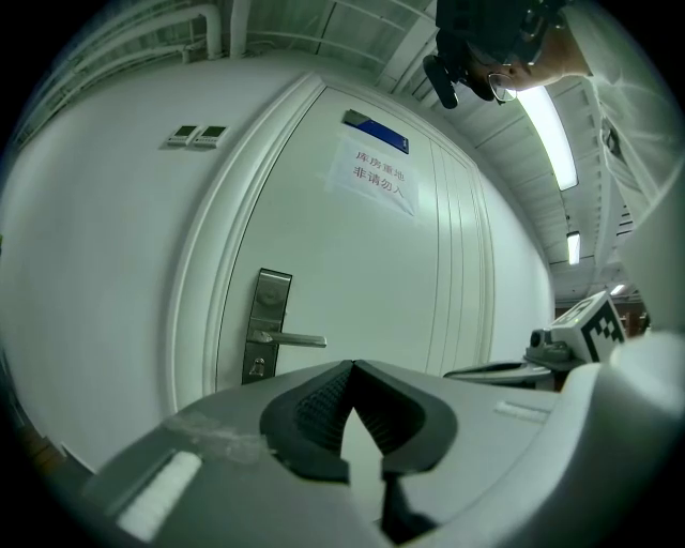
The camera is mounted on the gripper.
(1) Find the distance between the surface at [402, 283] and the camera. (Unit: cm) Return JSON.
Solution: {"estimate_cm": 44.4}
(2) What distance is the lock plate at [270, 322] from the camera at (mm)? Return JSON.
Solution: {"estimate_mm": 317}
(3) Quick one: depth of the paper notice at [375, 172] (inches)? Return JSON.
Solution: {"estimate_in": 18.4}
